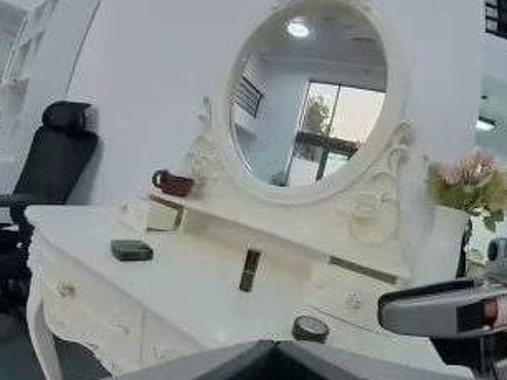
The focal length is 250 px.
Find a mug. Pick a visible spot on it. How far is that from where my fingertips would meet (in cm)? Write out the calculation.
Where the fingertips would meet: at (288, 333), depth ~ 11.0 cm
Mug: at (174, 182), depth ~ 66.8 cm
Forward = object depth - fingertip depth = 66.8 - 11.0 = 55.8 cm
Right of the fingertips ~ -28.0 cm
Down from the fingertips ~ -15.5 cm
Total distance = sqrt(forward**2 + right**2 + down**2) = sqrt(55.8**2 + (-28.0)**2 + (-15.5)**2) = 64.3 cm
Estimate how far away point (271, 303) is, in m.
0.400
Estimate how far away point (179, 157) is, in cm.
81.1
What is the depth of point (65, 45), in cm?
107.6
